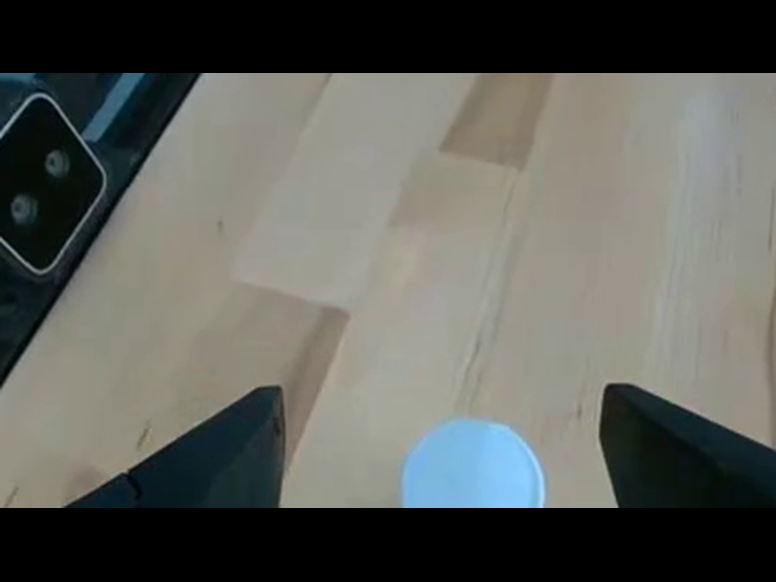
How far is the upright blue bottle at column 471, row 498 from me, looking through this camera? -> Close to 121 mm.
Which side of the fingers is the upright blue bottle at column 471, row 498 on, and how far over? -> Just about 4 mm to the right.
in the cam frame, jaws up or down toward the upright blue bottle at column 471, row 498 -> Head down to aim at the upright blue bottle at column 471, row 498.
